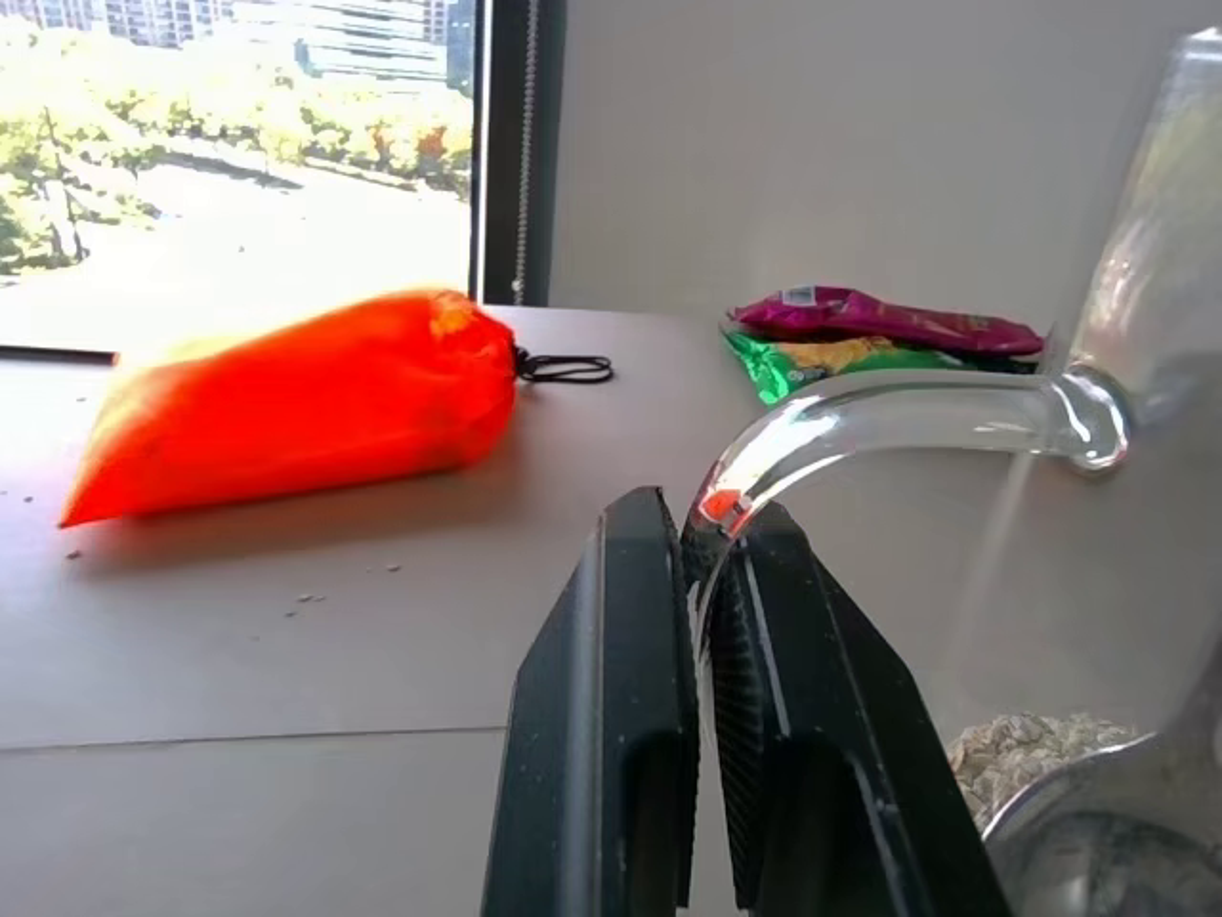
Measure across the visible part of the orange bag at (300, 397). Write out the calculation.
True span ≈ 16.3 cm
Endpoints: (90, 431), (514, 364)
Span in the image = sqrt((514 - 90)^2 + (431 - 364)^2) = 429 px
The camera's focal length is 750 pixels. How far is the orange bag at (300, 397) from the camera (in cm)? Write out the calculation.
Depth = focal length * true span / span in the image = 750 * 16.3 / 429 = 28.5 cm
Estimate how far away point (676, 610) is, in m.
0.069
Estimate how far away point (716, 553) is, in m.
0.080
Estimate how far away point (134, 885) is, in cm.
14.0
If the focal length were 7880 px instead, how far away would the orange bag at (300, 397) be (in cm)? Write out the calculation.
Depth = focal length * true span / span in the image = 7880 * 16.3 / 429 = 299.4 cm
